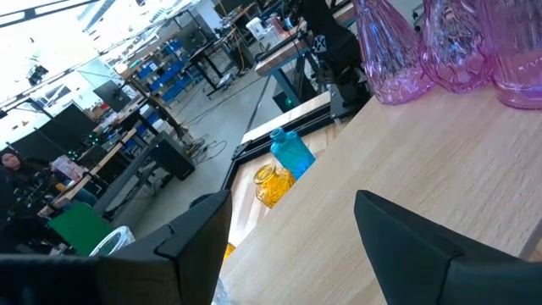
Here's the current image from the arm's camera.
Input: If x runs from the photo's left edge rightward, is the yellow vase at (273, 178)'s x minus the pink vase at (400, 81)'s x negative?
Output: yes
Input: Nudge the yellow vase at (273, 178) a little rightward in the picture: are the pink vase at (400, 81) and the yellow vase at (273, 178) then further apart or closer together?
Output: closer together
Input: Suppose the pink vase at (400, 81) were placed in the yellow vase at (273, 178)'s spot. Would it appear larger in the camera image than it does now?
Output: no
Input: Comparing closeness to the camera, which of these claims is a mistake: the yellow vase at (273, 178) is nearer or the pink vase at (400, 81) is nearer?
Output: the yellow vase is nearer
